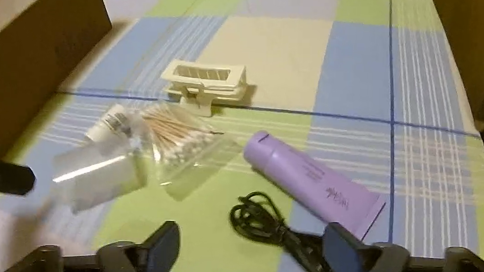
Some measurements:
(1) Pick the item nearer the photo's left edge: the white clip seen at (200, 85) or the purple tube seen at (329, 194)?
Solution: the white clip
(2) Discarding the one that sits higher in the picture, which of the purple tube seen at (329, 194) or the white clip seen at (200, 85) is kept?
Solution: the purple tube
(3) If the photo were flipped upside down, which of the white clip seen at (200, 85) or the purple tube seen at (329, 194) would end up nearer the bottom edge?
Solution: the white clip
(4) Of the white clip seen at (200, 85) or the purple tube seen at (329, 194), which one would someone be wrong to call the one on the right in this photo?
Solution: the white clip
